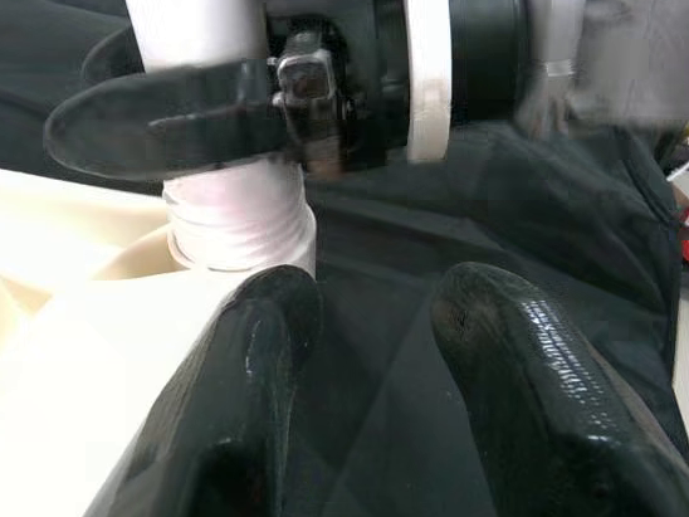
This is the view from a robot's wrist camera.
Measured from the camera, point (446, 188) is 0.363m away.
Of point (529, 252) and point (258, 311), the camera is closer to point (258, 311).
The z-distance from the camera to point (509, 79) is 0.131m.
The 3D distance between point (518, 49) and point (446, 188) comes to 0.239m.
Looking through the camera, point (484, 91) is about 0.131m away.
The depth of point (518, 49) is 0.126m.
The depth of point (597, 120) is 0.139m.
